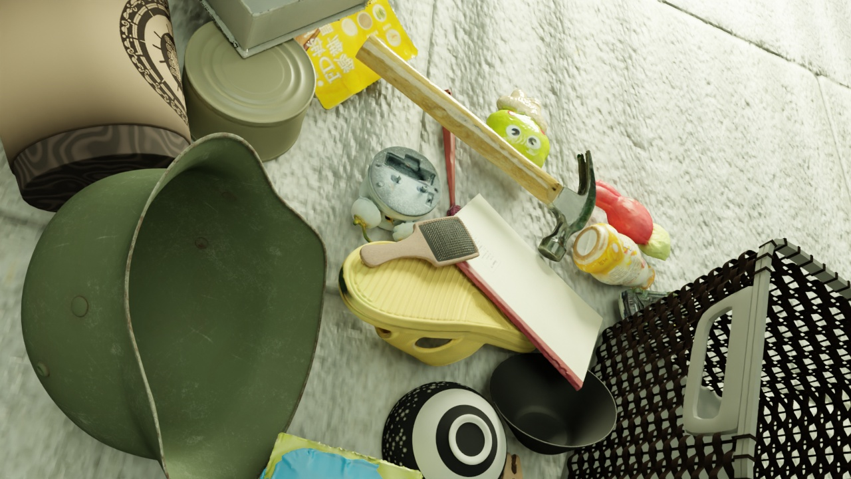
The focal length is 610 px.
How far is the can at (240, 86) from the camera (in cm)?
61.5
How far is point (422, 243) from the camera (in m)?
0.558
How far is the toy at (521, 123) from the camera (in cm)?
77.4
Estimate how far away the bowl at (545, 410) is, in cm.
60.8
